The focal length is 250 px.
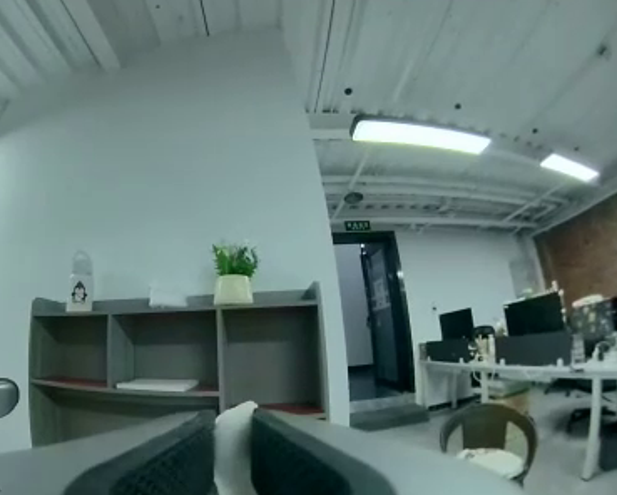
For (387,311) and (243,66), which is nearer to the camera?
(243,66)

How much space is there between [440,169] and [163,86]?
2860 millimetres

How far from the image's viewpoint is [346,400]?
0.646m

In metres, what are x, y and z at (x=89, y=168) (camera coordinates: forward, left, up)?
(0.785, 0.862, 0.377)

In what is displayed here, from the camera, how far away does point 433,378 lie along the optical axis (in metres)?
3.164

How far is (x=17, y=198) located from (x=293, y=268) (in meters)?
1.302

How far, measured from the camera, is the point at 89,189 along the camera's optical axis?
74.9 cm

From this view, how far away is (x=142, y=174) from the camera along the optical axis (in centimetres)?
80.3

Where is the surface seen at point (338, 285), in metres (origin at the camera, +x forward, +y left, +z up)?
(0.777, -0.092, -0.111)

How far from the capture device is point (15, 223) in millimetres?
639

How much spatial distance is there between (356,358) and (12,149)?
4.376m

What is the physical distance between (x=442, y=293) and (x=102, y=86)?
4.298 metres

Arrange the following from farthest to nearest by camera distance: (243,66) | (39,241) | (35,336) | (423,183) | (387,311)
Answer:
1. (387,311)
2. (423,183)
3. (243,66)
4. (39,241)
5. (35,336)

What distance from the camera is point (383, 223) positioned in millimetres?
3622

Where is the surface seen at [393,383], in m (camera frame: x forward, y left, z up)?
(3.343, -1.297, -1.849)

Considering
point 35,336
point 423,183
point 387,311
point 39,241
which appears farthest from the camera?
point 387,311

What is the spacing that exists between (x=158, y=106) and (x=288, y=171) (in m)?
0.685

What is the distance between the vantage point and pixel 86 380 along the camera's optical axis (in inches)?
19.16

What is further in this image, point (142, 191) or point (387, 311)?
point (387, 311)

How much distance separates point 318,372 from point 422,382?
3288 millimetres

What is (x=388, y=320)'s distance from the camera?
11.893 feet

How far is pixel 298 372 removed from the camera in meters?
0.660
